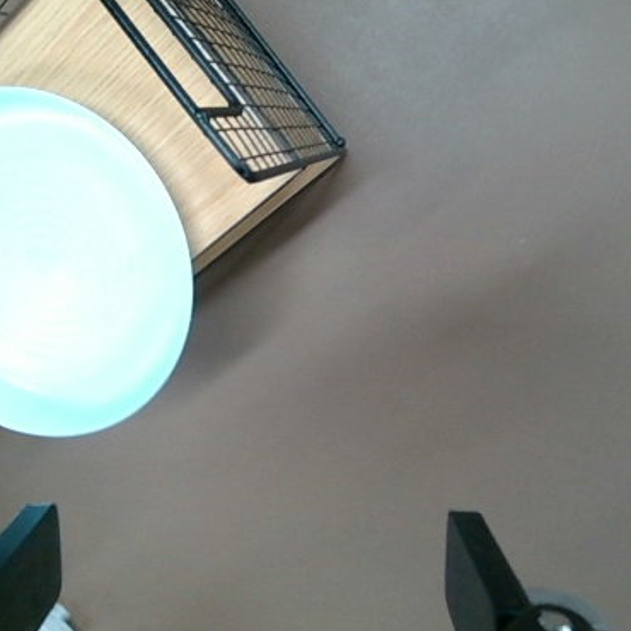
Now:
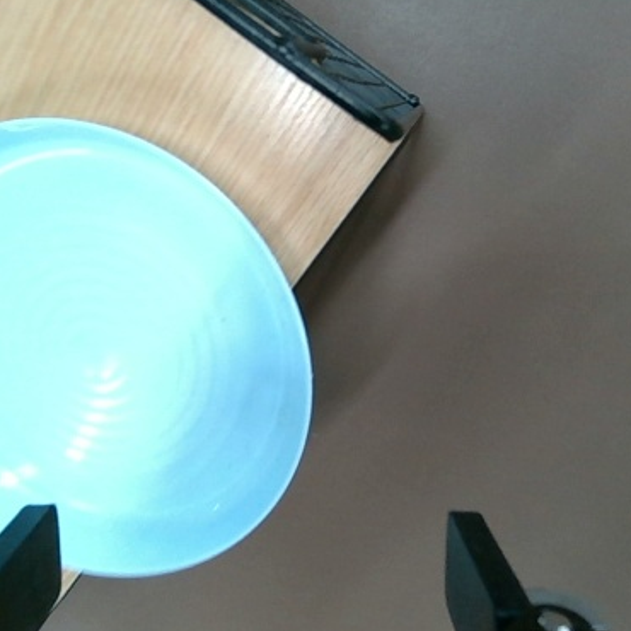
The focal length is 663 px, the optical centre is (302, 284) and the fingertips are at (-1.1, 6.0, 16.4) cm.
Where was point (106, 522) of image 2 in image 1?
[21, 393]
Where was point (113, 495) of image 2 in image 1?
[30, 373]
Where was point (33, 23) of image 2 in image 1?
[61, 22]
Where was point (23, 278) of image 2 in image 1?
[2, 199]
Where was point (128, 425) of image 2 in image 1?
[53, 325]
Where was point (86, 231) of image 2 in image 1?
[58, 178]
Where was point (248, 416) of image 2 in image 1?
[139, 341]
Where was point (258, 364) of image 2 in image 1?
[156, 304]
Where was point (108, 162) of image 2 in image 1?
[87, 135]
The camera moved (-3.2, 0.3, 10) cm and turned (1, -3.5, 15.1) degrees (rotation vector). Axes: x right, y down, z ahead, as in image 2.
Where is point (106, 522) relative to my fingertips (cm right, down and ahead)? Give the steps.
Match in image 1: (21, 393)
Lens distortion: small
Without the rotation = (21, 393) rotated by (-1, 3.5, -15.1) degrees = (105, 465)
Parallax in y = 465 - 522 = -57 px
Pixels from centre = 465 - 284 = 181 px
Depth = (focal length * move down - pixels from centre * move ahead) / parallax = (663 * 0.3 - 181 * 10) / (-57) = (198.9 - 1810) / (-57) = -1611.1 / (-57) = 28.3 cm
Right of the camera = (x - centre x) * depth / focal length = (106 - 302) * 28.3 / 663 = -8.4 cm
Down from the camera = (y - centre y) * depth / focal length = (522 - 284) * 28.3 / 663 = 10.2 cm
From the fingertips = (right, down, depth) - fingertips = (-8.4, 10.2, 28.3) - (-1.1, 6.0, 16.4) = (-7.3, 4.2, 11.9) cm
Between the fingers? no
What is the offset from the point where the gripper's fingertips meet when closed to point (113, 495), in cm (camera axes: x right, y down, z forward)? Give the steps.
Match in image 1: (30, 373)
Lens distortion: small
Without the rotation = (30, 373) rotated by (-1, 3.5, -15.1) degrees = (108, 444)
Parallax in y = 444 - 495 = -51 px
Pixels from centre = 444 - 284 = 160 px
Depth = (focal length * move down - pixels from centre * move ahead) / parallax = (663 * 0.3 - 160 * 10) / (-51) = (198.9 - 1600) / (-51) = -1401.1 / (-51) = 27.5 cm
Right of the camera = (x - centre x) * depth / focal length = (113 - 302) * 27.5 / 663 = -7.8 cm
Down from the camera = (y - centre y) * depth / focal length = (495 - 284) * 27.5 / 663 = 8.8 cm
From the fingertips = (right, down, depth) - fingertips = (-7.8, 8.8, 27.5) - (-1.1, 6.0, 16.4) = (-6.7, 2.8, 11.1) cm
Between the fingers? no
